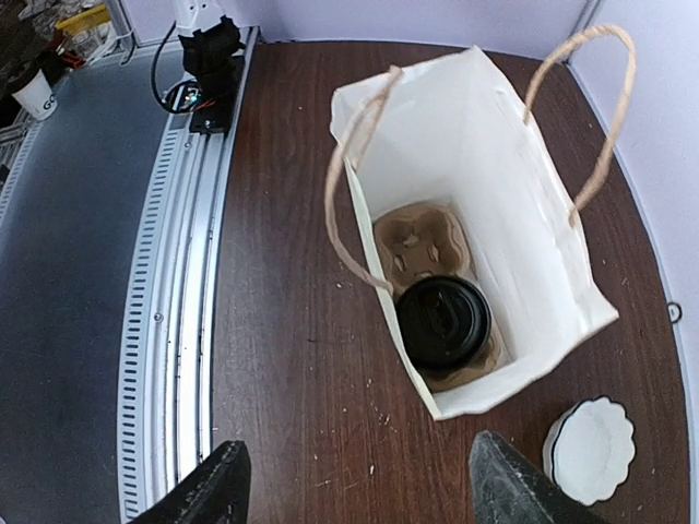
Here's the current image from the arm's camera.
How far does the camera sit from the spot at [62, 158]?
0.51 m

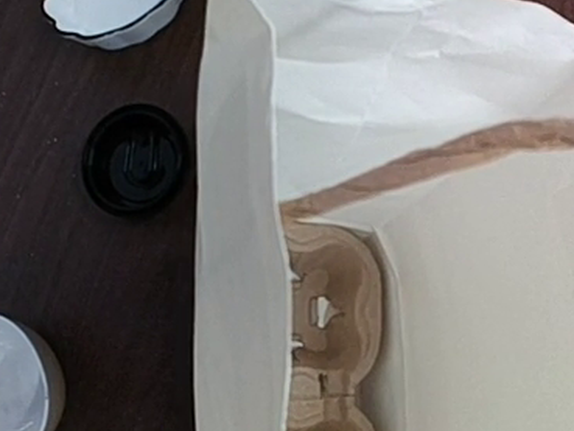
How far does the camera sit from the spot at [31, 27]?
0.46 m

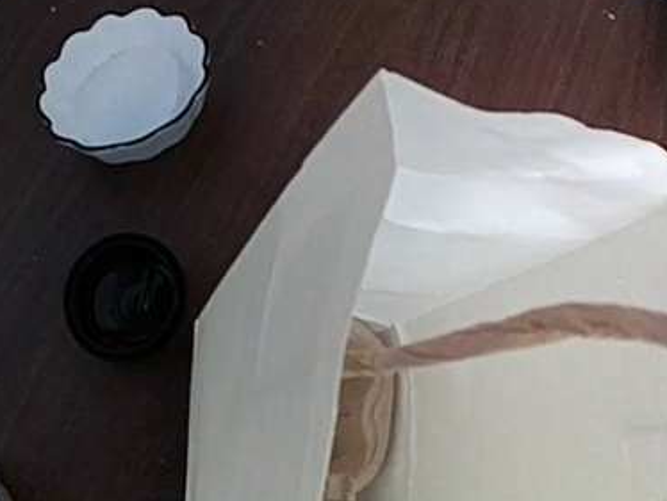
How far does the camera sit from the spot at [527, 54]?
0.49 m

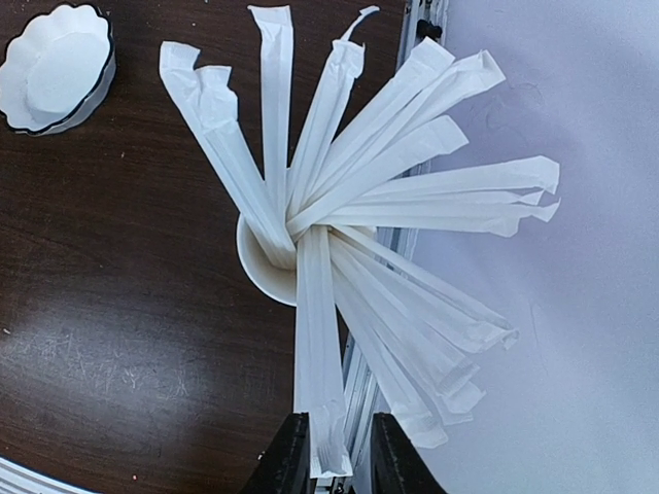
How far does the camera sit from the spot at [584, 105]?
0.18 m

